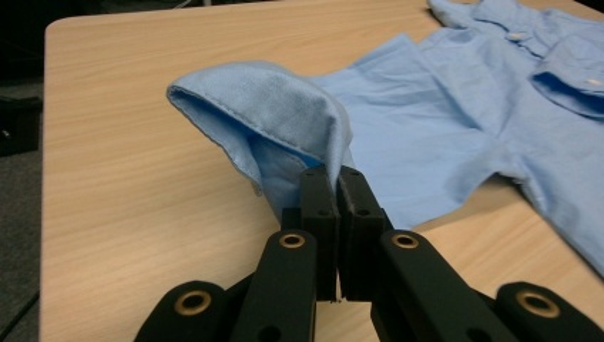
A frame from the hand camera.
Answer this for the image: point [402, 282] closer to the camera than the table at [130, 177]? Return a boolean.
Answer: True
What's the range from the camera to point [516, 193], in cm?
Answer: 23.0cm.
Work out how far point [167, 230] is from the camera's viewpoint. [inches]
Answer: 7.1in.
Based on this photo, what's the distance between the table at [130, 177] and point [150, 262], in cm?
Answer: 6.8cm.
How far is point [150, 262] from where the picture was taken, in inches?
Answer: 6.5in.
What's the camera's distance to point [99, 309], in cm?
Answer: 14.9cm.
